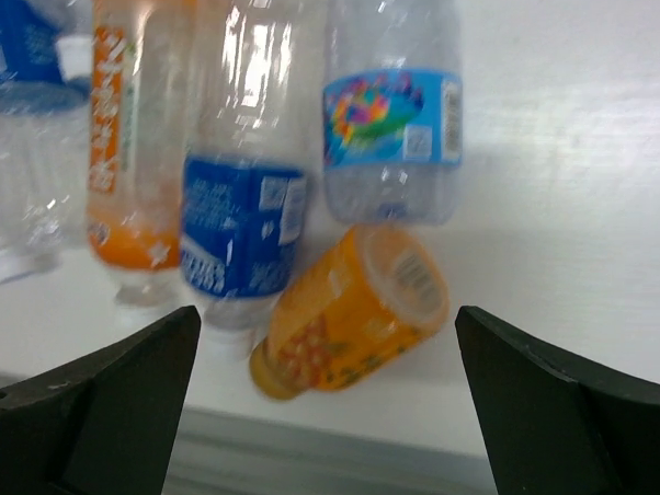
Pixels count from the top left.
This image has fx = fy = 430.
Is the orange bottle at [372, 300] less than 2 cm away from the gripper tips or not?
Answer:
No.
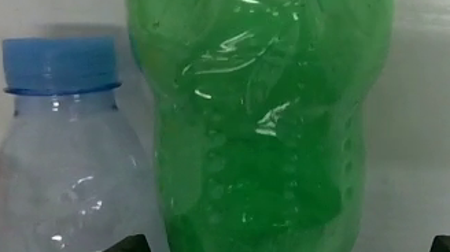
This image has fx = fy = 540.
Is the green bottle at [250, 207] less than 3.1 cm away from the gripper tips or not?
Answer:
Yes.
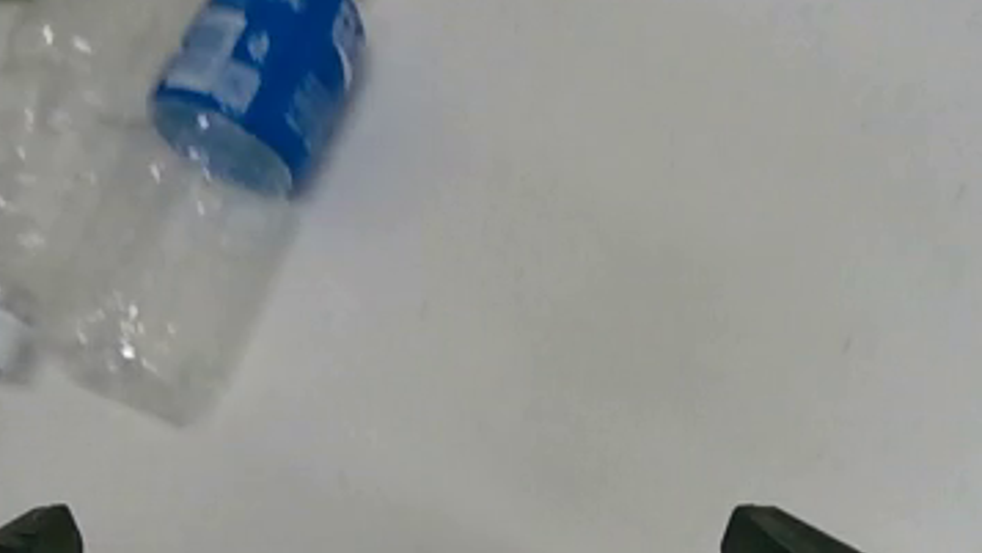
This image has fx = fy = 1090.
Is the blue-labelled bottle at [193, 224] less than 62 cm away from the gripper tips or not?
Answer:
Yes.
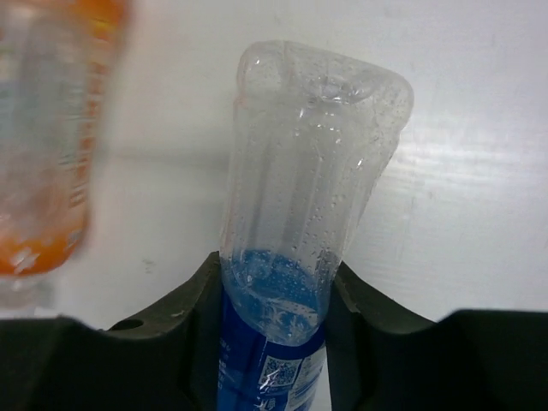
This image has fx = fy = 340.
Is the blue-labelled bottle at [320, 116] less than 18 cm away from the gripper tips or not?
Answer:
Yes.
